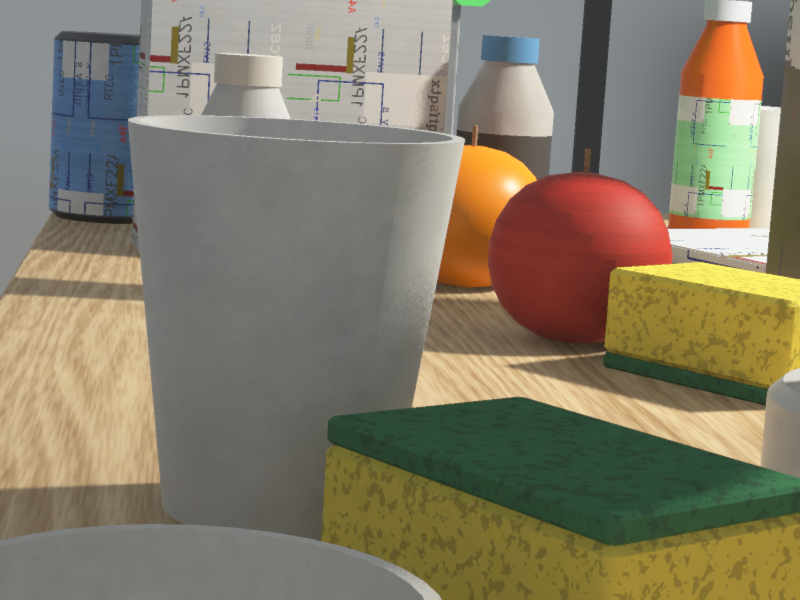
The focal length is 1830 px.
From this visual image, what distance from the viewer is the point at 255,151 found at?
1.396ft

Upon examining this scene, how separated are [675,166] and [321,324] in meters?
0.786

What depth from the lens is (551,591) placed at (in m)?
0.357

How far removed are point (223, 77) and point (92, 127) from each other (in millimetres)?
281

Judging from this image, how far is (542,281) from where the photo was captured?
0.733m

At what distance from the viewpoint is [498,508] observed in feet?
1.215

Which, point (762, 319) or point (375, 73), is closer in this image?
point (762, 319)

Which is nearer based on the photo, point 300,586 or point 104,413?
point 300,586

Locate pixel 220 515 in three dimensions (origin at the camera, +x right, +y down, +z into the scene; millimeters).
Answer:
(-44, 53, 453)

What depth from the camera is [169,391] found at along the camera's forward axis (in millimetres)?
455

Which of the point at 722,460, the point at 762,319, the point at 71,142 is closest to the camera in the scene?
the point at 722,460

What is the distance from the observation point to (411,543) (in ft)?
1.284

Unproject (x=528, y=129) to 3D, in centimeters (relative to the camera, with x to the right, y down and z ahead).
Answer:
(6.6, -8.8, 94.6)

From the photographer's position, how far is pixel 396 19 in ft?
3.117

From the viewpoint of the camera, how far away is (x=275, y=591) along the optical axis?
0.336 meters

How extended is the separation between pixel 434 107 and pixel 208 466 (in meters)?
0.535

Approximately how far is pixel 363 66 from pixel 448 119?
24.7cm

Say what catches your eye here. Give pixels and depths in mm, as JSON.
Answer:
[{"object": "can", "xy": [93, 126], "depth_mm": 1064}, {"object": "cup", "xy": [280, 298], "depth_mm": 435}]
